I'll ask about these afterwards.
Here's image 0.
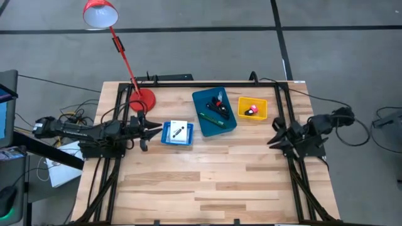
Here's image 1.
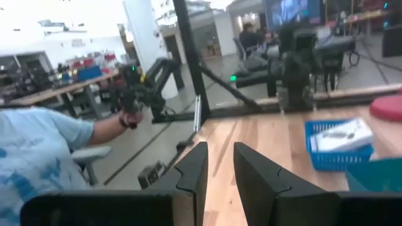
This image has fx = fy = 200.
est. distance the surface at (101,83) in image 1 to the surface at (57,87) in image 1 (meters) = 0.71
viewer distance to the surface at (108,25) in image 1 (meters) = 4.20
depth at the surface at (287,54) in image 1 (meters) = 0.55
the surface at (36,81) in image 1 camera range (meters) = 2.87
